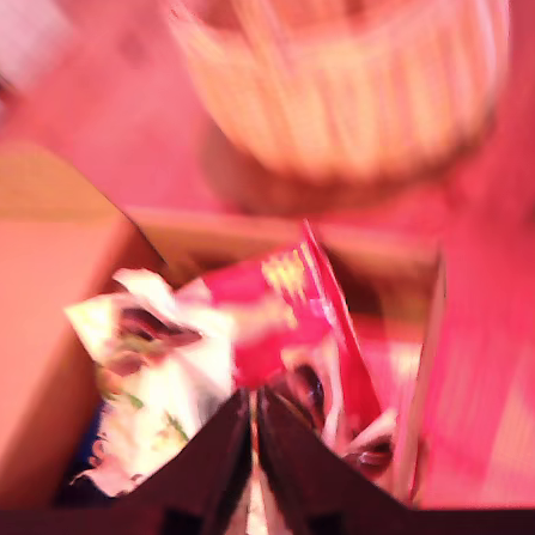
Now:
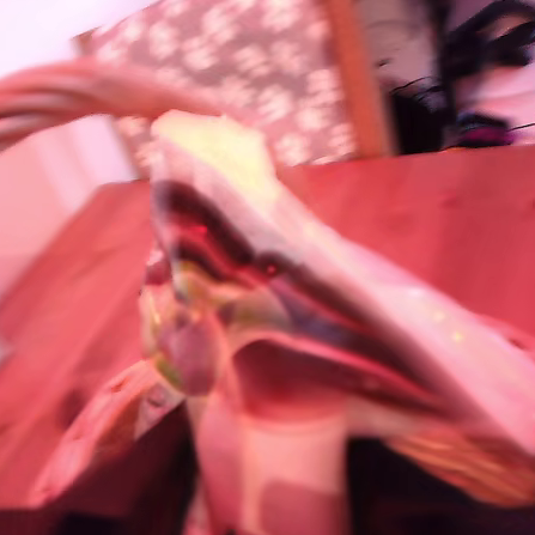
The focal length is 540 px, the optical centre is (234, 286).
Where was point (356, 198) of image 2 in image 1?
out of view
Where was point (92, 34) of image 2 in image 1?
out of view
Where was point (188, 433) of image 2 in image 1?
on the gripper
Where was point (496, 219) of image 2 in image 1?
out of view
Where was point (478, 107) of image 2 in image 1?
out of view
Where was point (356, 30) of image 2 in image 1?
out of view
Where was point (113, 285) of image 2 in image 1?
out of view
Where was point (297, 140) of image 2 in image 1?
out of view
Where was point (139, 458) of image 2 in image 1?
on the gripper
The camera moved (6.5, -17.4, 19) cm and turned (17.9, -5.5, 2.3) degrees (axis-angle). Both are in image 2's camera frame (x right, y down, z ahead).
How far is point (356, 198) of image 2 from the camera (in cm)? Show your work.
In image 1: out of view, so can't triangulate
Estimated depth ≈ 46.9 cm
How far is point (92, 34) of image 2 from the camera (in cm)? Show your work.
In image 1: out of view, so can't triangulate
Estimated depth ≈ 60.6 cm
